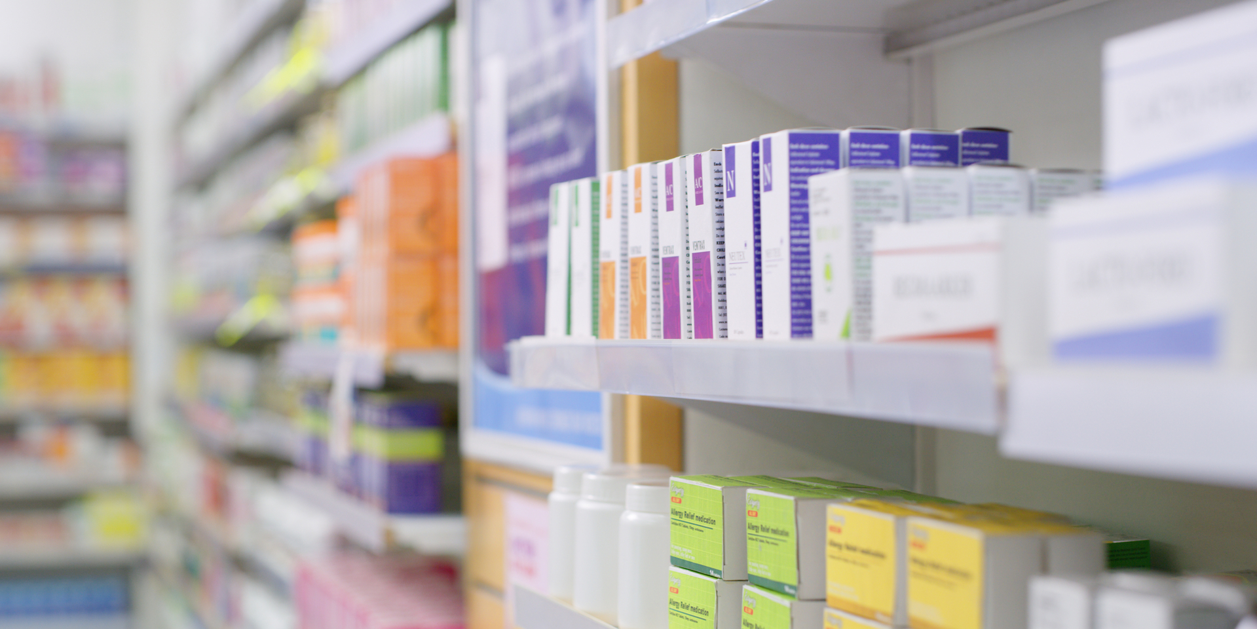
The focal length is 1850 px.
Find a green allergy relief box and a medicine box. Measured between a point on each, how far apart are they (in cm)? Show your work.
Green allergy relief box: at (791, 536), depth: about 119.4 cm
Medicine box: at (790, 224), depth: about 117.5 cm
Gap across the image: about 20.1 cm
Depth gap = 119.4 - 117.5 = 1.9 cm
Total distance = sqrt(gap across the image^2 + depth gap^2) = sqrt(20.1^2 + 1.9^2) = 20.2 cm
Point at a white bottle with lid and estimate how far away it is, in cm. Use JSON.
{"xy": [602, 537], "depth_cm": 142.7}
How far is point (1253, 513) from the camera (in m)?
1.222
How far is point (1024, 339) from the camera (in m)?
0.963
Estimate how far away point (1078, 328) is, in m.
0.923
